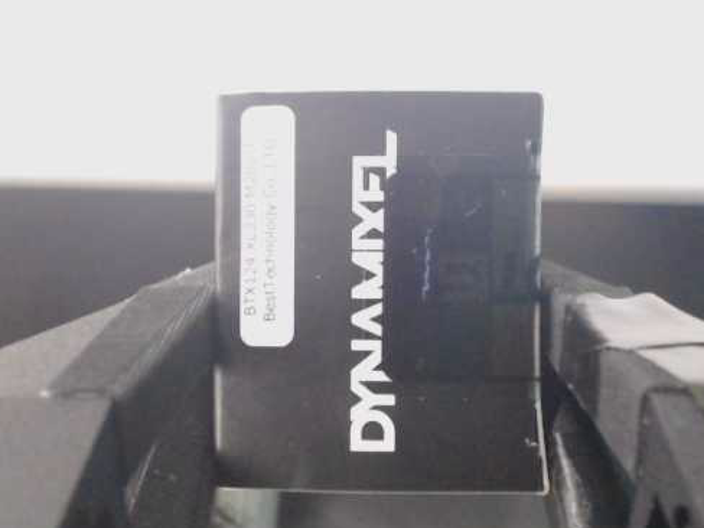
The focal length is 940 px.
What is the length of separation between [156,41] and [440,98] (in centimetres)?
13.8

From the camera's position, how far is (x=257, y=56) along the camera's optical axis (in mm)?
245

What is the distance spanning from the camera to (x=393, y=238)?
136mm

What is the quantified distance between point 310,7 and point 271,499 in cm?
16.4

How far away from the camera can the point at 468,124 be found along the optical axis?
0.14m

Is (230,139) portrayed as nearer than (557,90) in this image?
Yes

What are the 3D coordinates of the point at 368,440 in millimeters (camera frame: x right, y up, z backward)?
(2, -26, -136)

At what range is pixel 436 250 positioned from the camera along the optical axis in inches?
5.34

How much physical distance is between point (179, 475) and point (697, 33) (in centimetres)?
17.3

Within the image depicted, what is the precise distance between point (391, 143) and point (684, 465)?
67mm

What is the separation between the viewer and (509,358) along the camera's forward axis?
0.442 ft

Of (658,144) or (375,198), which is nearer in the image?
(375,198)

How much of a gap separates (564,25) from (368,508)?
0.554 ft

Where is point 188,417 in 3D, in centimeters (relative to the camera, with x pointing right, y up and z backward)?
(-2.3, -2.1, -12.9)

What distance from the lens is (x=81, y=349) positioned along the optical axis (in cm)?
10.4

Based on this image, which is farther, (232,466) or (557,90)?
(557,90)

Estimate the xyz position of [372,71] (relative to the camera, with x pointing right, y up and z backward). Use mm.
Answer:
(5, 49, -240)

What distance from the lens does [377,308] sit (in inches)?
5.36

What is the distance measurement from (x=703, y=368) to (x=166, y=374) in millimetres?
61

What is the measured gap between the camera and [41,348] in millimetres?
104

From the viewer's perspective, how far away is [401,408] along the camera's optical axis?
0.14 metres
